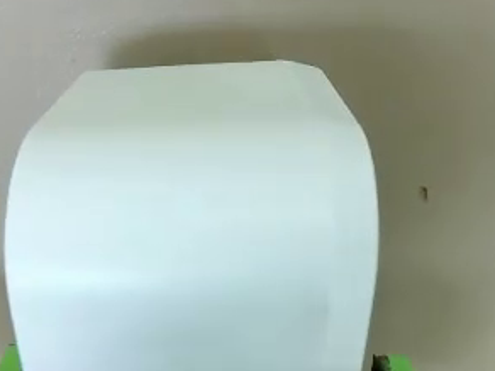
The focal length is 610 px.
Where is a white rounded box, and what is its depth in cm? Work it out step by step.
Location: (194, 266)
Endpoints: (10, 312), (369, 315)
Size in the image = sqrt((369 - 10)**2 + (315 - 312)**2) = 359 px
Real size ~ 4.8 cm
Distance from the camera = focal length * real size / size in the image = 610 * 4.8 / 359 = 8.2 cm
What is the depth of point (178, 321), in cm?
7.6
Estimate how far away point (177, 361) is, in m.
0.079
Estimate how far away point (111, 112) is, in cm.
8.7
